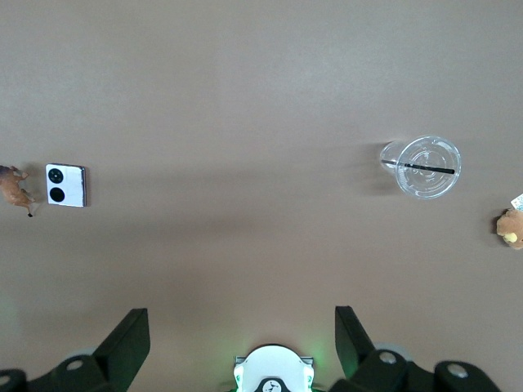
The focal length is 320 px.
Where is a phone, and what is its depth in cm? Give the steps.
Pixel: (65, 186)
Edge pixels: (65, 164), (65, 206)
Span in the image = 206 − 164 = 42 px
Actual span ≈ 8.8 cm
Depth = focal length × actual span / span in the image = 320 × 8.8 / 42 = 67.0 cm
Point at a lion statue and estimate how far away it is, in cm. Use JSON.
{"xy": [15, 189], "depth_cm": 64.1}
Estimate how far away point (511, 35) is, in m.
0.55
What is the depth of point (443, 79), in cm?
57.4
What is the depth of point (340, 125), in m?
0.60
